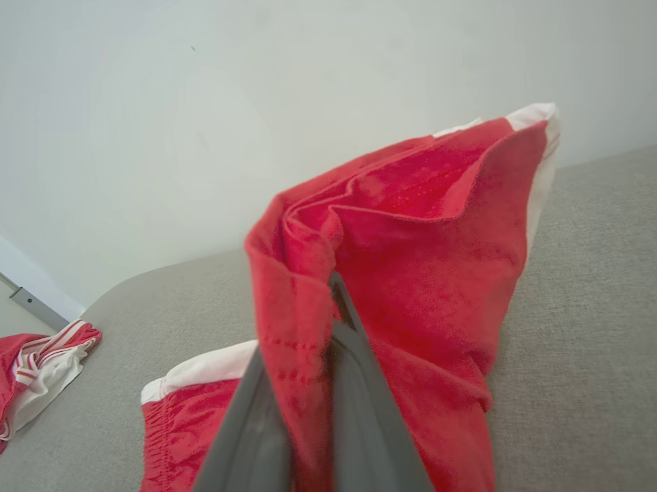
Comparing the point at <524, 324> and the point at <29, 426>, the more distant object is the point at <29, 426>.
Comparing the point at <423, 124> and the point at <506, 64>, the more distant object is the point at <423, 124>.
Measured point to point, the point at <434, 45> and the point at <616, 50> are 187 millimeters apart.
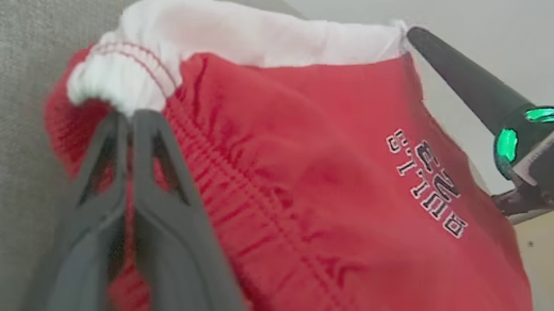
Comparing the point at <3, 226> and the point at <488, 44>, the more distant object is the point at <488, 44>.
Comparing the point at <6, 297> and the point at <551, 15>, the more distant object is the point at <551, 15>.
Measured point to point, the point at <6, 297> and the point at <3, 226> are 14 millimeters apart.
